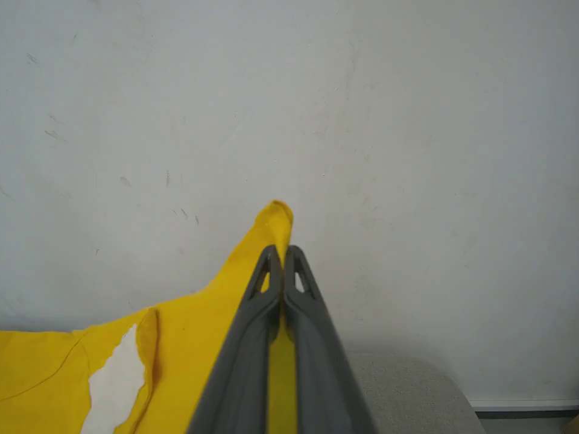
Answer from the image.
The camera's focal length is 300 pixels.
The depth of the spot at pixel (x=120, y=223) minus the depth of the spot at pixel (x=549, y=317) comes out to -9.0 cm.
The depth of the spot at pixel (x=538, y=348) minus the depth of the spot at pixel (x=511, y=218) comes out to 15.3 cm.
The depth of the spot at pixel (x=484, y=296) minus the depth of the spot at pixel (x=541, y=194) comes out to 10.0 cm.
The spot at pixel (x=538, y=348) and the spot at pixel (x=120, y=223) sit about 82.1 cm from each other.
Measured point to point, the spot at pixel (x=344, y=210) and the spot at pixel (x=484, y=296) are 31.1 cm apart.
